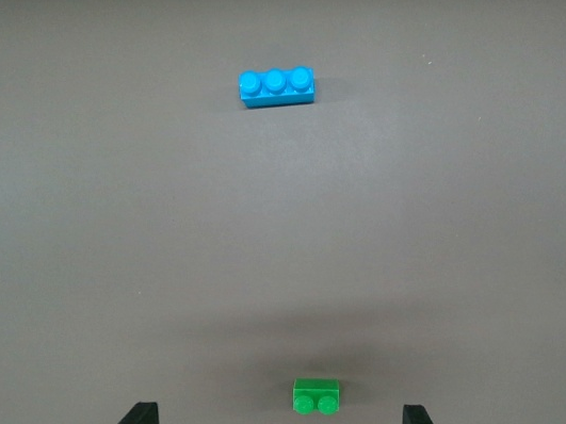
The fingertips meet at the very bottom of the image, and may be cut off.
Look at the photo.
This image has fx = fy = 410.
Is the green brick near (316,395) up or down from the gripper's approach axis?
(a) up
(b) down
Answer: b
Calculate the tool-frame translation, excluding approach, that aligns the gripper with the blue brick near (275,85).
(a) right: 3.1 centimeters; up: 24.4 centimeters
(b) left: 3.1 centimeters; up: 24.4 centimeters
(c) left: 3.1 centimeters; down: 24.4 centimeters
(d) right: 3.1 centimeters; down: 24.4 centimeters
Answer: b
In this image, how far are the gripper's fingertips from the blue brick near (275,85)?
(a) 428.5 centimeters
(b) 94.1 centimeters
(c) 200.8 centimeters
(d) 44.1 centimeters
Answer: d
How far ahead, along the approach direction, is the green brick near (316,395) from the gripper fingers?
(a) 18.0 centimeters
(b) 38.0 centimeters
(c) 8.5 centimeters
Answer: b
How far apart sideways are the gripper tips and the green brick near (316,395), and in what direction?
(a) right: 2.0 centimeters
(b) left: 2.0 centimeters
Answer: a
